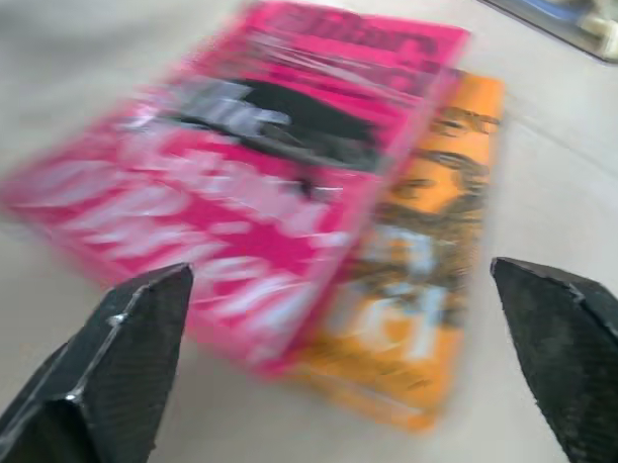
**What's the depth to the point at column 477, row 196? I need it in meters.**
0.212

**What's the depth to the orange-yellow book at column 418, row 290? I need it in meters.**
0.177

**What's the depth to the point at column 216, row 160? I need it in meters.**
0.187

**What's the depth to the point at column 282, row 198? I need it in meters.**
0.171

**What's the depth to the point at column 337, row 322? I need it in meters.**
0.169

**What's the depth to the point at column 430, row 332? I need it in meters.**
0.164

